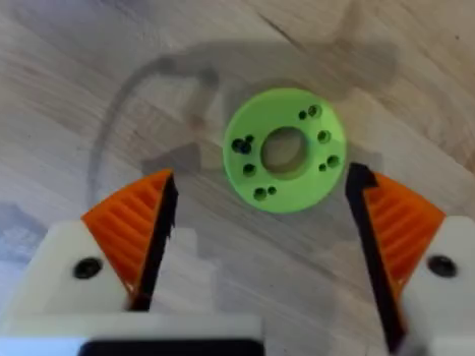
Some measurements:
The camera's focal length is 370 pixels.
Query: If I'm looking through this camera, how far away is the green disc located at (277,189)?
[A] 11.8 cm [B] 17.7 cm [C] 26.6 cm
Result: C
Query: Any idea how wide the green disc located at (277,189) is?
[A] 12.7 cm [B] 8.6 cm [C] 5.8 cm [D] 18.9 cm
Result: B
